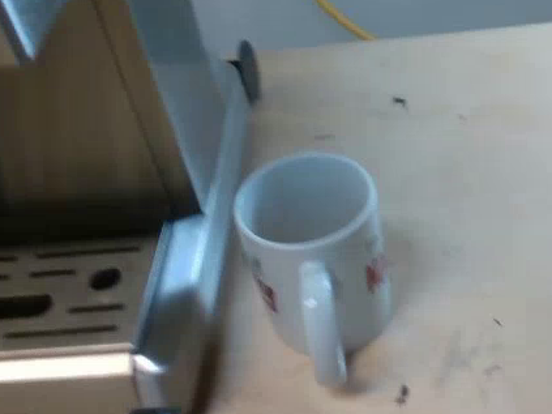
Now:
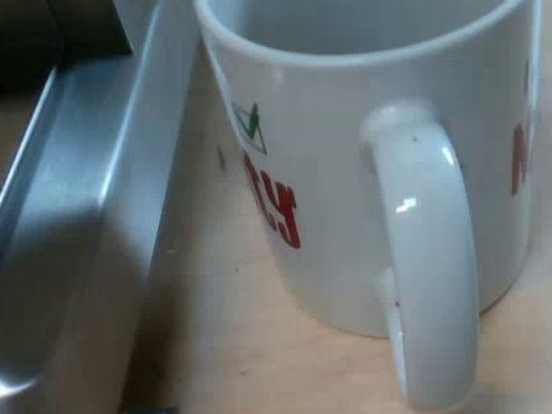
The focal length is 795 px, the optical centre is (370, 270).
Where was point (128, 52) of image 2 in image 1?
[201, 212]
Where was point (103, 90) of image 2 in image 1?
[191, 235]
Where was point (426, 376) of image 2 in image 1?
[321, 369]
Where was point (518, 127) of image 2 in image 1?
[367, 266]
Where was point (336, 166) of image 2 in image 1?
[290, 283]
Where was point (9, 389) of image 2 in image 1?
[158, 370]
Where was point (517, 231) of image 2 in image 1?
[379, 307]
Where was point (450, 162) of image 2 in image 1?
[329, 288]
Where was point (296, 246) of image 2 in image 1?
[276, 312]
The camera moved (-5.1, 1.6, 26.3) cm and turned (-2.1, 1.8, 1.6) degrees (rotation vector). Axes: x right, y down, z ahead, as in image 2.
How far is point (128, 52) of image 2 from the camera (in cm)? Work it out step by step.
Match in image 1: (201, 212)
Lens distortion: small
Corrected for the turn = (201, 212) rotated by (2.1, -1.8, -1.6) degrees = (172, 187)
Disparity in y = 187 - 52 = 135 px
Pixels from centre = 187 - 270 = -83 px
Depth = (focal length * move down - pixels from centre * move ahead) / disparity = (795 * 1.6 - (-83) * 26.3) / 135 = (1272 - (-2182.9)) / 135 = 3454.9 / 135 = 25.6 cm
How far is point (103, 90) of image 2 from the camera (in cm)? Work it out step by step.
Match in image 1: (191, 235)
Lens distortion: small
Corrected for the turn = (191, 235) rotated by (2.1, -1.8, -1.6) degrees = (163, 211)
Disparity in y = 211 - 90 = 121 px
Pixels from centre = 211 - 270 = -59 px
Depth = (focal length * move down - pixels from centre * move ahead) / disparity = (795 * 1.6 - (-59) * 26.3) / 121 = (1272 - (-1551.7)) / 121 = 2823.7 / 121 = 23.3 cm
